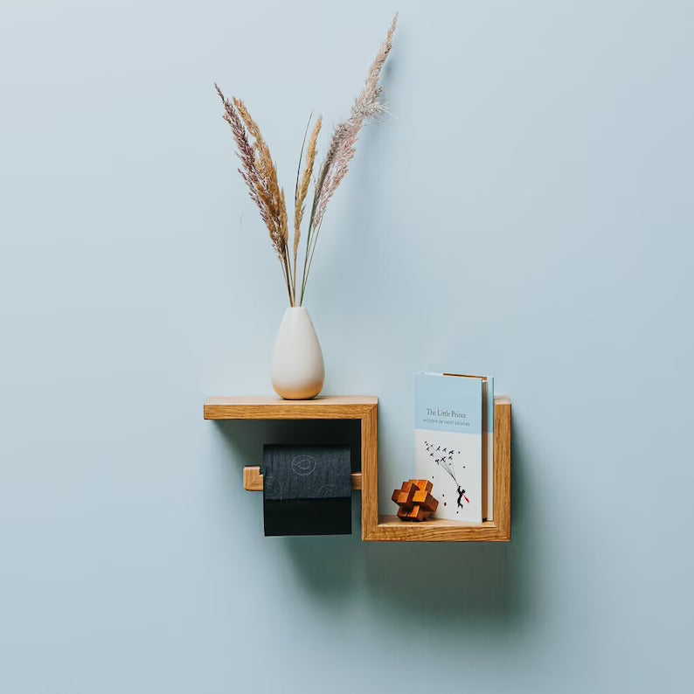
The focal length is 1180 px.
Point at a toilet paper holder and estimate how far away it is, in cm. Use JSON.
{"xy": [258, 479], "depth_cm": 133.1}
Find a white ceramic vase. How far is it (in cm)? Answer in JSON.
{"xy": [297, 357], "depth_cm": 132.8}
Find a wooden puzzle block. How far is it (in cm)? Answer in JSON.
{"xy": [415, 500], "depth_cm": 133.3}
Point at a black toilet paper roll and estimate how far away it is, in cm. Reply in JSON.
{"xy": [307, 489], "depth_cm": 130.8}
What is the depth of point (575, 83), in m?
1.375
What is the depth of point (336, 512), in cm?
131.2
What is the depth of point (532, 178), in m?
1.382
